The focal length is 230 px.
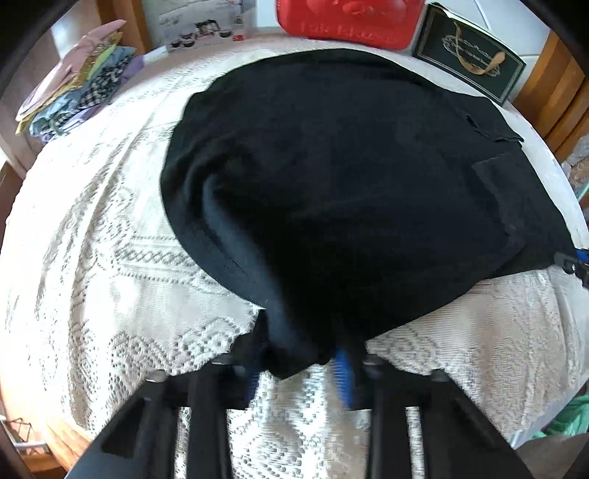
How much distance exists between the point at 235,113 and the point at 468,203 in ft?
0.80

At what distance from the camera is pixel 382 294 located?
0.14 metres

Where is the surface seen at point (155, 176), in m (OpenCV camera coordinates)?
(-0.143, -0.079, 0.184)

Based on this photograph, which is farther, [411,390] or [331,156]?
[331,156]

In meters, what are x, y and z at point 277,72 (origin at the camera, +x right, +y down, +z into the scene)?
(-0.026, -0.238, 0.222)

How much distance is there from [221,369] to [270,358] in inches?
1.35

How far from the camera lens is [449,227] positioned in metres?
0.15

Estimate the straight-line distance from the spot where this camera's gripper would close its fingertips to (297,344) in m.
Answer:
0.03

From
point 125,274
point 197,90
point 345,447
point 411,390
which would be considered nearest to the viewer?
point 411,390

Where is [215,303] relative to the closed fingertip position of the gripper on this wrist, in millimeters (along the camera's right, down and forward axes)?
(-55, -2, 12)

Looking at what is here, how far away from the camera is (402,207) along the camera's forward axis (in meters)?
0.16

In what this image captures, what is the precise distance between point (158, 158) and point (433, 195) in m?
0.27

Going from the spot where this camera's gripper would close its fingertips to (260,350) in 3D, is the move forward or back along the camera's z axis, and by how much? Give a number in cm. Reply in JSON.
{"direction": "back", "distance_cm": 4.3}

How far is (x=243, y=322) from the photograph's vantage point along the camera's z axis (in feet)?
0.45

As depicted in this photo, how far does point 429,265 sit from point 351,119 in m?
0.16

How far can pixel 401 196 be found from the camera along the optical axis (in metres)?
0.16

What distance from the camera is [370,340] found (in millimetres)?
133

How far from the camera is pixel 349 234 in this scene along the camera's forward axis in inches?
5.92

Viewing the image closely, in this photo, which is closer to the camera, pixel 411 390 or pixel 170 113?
pixel 411 390

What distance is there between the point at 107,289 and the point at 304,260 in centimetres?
17.2

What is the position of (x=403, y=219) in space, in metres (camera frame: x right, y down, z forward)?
(0.079, -0.027, 0.155)

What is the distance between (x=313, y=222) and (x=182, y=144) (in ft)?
0.49

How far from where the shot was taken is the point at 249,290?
0.13m

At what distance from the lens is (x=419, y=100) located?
0.22 metres

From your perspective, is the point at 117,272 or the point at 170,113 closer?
the point at 117,272

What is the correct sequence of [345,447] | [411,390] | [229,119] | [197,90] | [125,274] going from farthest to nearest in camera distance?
[197,90], [229,119], [125,274], [345,447], [411,390]

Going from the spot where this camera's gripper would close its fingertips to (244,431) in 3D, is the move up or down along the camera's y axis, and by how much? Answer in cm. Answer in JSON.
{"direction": "down", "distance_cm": 7.9}
